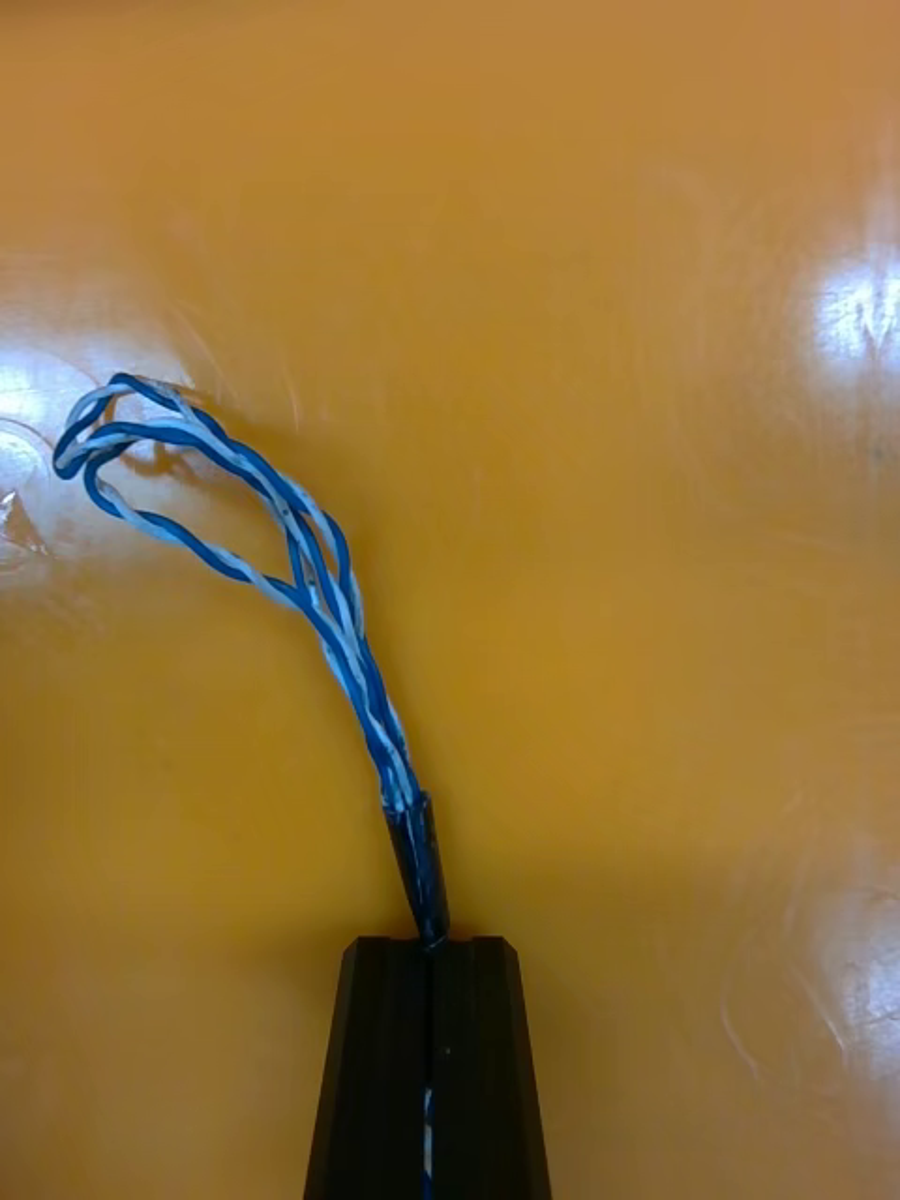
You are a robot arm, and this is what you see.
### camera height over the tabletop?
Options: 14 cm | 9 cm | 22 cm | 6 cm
9 cm

